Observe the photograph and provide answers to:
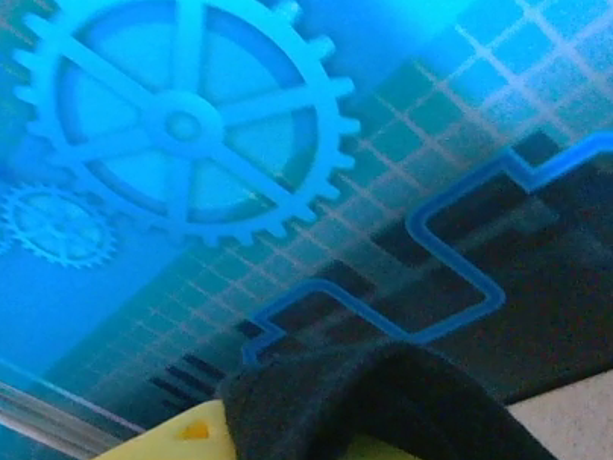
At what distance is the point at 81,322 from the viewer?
716mm

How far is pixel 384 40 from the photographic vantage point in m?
0.417

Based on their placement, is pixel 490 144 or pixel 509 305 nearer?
pixel 490 144

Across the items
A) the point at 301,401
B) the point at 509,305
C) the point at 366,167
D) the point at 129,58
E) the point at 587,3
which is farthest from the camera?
the point at 509,305

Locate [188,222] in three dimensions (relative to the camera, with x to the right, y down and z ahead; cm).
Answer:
(-11.4, -0.7, 56.9)

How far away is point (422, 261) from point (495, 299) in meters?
0.084

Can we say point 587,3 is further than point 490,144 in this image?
No

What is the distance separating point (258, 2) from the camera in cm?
40.4

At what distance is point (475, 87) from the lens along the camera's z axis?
0.436 metres

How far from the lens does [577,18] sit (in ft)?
1.292

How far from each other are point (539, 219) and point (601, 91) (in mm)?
123

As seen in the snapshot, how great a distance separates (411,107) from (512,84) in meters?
0.070

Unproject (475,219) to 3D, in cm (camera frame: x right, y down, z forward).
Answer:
(14.3, -0.9, 52.4)

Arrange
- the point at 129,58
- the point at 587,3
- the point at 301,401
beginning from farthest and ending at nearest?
1. the point at 129,58
2. the point at 587,3
3. the point at 301,401

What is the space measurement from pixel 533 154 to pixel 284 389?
43.7cm

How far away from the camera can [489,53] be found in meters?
0.417

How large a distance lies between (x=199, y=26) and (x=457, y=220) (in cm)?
27.1

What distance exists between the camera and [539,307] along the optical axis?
1.941 ft

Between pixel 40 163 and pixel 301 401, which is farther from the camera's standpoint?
pixel 40 163

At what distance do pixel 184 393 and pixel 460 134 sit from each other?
0.534 m

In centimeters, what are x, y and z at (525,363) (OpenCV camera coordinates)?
(22.9, 14.0, 65.5)

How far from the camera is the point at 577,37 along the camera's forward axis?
1.321 feet

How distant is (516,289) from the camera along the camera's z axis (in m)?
0.577
